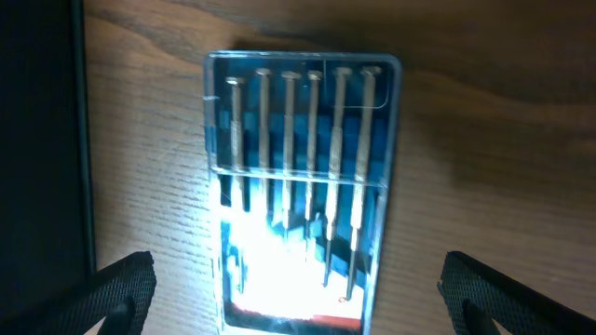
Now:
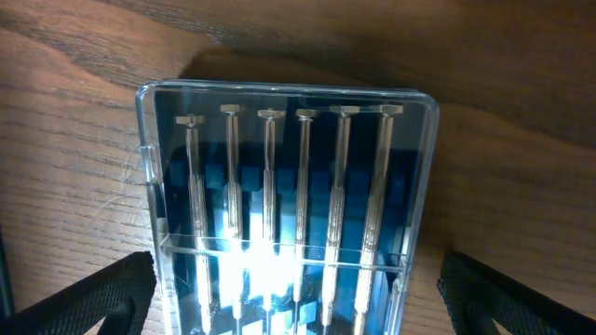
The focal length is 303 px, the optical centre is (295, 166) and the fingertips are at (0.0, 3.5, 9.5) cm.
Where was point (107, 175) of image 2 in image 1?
[172, 128]
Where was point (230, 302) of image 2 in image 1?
[258, 213]
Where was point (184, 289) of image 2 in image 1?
[227, 202]
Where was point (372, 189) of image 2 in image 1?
[360, 130]
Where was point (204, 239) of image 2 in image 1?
[240, 168]
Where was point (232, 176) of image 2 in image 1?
[263, 121]
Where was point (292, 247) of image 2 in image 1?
[305, 172]
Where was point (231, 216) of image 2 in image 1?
[261, 150]
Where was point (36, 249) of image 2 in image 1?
[116, 187]
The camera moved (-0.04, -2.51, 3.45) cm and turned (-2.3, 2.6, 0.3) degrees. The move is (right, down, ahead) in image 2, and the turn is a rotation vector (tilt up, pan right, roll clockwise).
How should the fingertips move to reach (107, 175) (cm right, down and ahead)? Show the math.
Match in image 1: (172, 128)
Lens distortion: small
With the camera's turn undone = (172, 128) rotated by (2.3, -2.6, -0.3) degrees = (155, 115)
Parallax in y = 115 - 175 = -60 px
Pixels from centre = 115 - 166 = -51 px
Depth = (focal length · move down - pixels from centre · move ahead) / parallax = (303 · (-2.51) - (-51) · 3.45) / (-60) = (-760.53 - (-175.95)) / (-60) = -584.58 / (-60) = 9.7 cm
Right of the camera = (x - centre x) · depth / focal length = (107 - 295) · 9.7 / 303 = -6.0 cm
Down from the camera = (y - centre y) · depth / focal length = (175 - 166) · 9.7 / 303 = 0.3 cm
Offset = (right, down, depth) - fingertips = (-6.0, 0.3, 9.7) - (0.0, 3.5, 9.5) = (-6.0, -3.2, 0.2) cm
Between the fingers? no
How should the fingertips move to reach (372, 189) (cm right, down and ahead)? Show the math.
Match in image 1: (360, 130)
Lens distortion: small
With the camera's turn undone = (360, 130) rotated by (2.3, -2.6, -0.3) degrees = (346, 118)
Parallax in y = 118 - 189 = -71 px
Pixels from centre = 118 - 166 = -48 px
Depth = (focal length · move down - pixels from centre · move ahead) / parallax = (303 · (-2.51) - (-48) · 3.45) / (-71) = (-760.53 - (-165.6)) / (-71) = -594.93 / (-71) = 8.4 cm
Right of the camera = (x - centre x) · depth / focal length = (372 - 295) · 8.4 / 303 = 2.1 cm
Down from the camera = (y - centre y) · depth / focal length = (189 - 166) · 8.4 / 303 = 0.6 cm
Offset = (right, down, depth) - fingertips = (2.1, 0.6, 8.4) - (0.0, 3.5, 9.5) = (2.1, -2.9, -1.1) cm
Between the fingers? no
